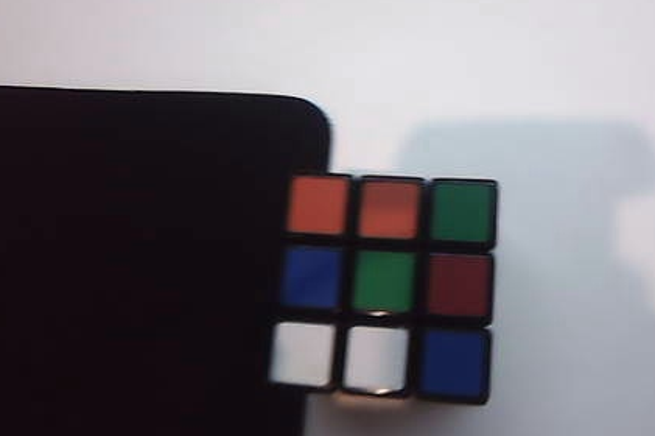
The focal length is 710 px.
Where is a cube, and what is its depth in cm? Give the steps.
Position in the image: (385, 273)
Endpoints: (382, 312), (385, 251)
Size in pixels = √((385 - 382)² + (312 - 251)²) = 61 px
Actual size ≈ 1.6 cm
Depth = focal length · actual size / size in pixels = 710 · 1.6 / 61 = 18.6 cm
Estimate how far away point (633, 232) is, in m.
0.24
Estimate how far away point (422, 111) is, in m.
0.26
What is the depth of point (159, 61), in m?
0.27
